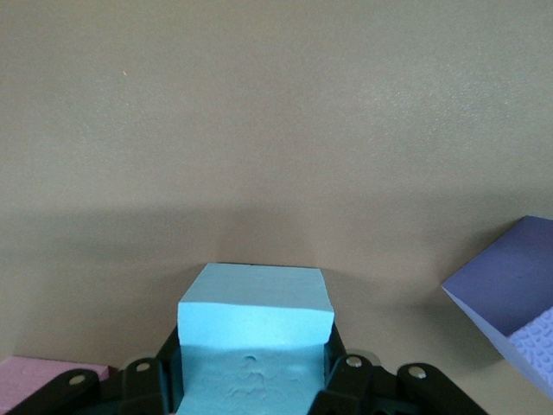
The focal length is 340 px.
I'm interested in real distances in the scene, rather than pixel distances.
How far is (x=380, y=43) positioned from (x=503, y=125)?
7.7 centimetres

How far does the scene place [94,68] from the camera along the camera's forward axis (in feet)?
0.58

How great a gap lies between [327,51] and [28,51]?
0.521ft

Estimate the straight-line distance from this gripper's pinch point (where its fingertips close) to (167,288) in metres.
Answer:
0.06

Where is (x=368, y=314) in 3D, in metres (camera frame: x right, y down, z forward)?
(0.051, 0.060, 0.189)

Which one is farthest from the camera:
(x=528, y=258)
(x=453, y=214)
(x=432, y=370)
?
(x=453, y=214)

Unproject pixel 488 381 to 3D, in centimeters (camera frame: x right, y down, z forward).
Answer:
(12.1, 10.0, 19.1)

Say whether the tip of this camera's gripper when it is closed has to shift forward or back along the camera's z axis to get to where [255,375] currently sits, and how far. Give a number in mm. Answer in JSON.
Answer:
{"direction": "back", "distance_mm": 38}

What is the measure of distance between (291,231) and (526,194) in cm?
12.7

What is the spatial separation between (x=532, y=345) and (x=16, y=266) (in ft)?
0.85

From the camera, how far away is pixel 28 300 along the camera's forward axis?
19.6 cm

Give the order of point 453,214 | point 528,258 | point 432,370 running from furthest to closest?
point 453,214 → point 528,258 → point 432,370

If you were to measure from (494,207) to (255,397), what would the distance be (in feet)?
0.50

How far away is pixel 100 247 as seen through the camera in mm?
190

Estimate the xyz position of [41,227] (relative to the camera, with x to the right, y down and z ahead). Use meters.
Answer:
(-0.136, 0.011, 0.190)

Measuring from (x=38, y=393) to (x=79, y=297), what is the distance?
106 mm

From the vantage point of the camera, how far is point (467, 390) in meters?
0.19

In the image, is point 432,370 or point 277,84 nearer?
point 432,370

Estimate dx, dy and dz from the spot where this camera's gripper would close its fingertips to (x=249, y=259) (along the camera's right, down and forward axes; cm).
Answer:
(-0.6, -3.1, 2.3)

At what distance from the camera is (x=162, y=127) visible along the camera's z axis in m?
0.18

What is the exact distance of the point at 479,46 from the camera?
6.62 inches

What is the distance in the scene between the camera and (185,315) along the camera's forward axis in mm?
124

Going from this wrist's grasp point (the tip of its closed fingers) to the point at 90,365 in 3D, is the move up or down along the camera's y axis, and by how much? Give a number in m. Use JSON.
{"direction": "down", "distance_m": 0.034}

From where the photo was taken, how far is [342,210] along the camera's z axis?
0.18 m

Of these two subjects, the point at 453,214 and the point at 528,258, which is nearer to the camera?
the point at 528,258

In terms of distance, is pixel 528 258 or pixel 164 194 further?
pixel 164 194

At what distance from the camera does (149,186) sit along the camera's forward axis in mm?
184
